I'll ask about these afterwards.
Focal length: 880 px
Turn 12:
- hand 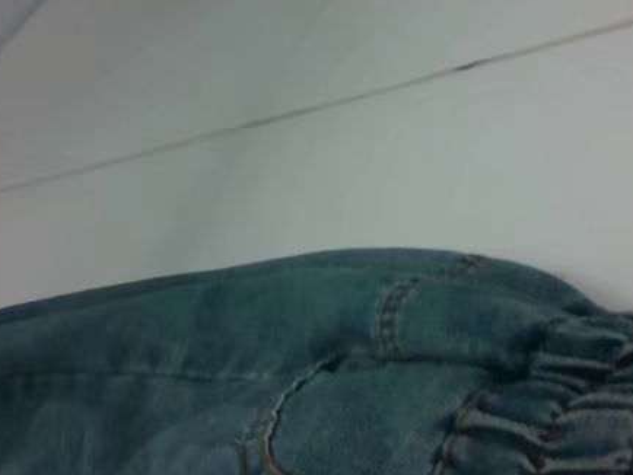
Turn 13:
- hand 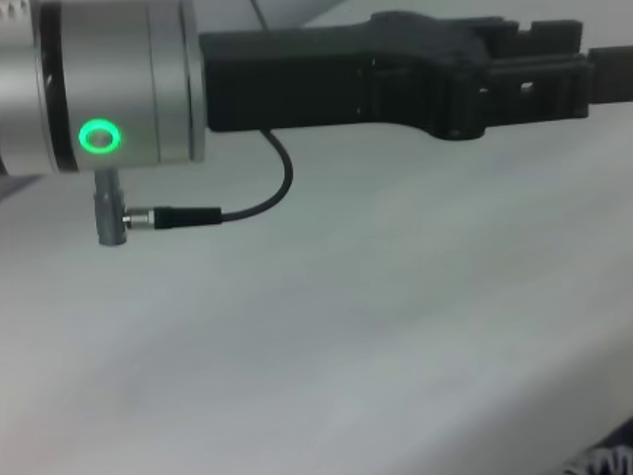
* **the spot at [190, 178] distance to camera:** 565 mm
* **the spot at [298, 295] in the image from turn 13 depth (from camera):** 457 mm
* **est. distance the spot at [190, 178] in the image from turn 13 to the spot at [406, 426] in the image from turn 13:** 250 mm
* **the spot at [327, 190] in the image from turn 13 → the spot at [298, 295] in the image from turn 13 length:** 79 mm
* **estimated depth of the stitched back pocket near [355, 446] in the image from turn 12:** 255 mm
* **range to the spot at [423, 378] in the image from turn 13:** 395 mm
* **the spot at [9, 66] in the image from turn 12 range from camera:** 958 mm
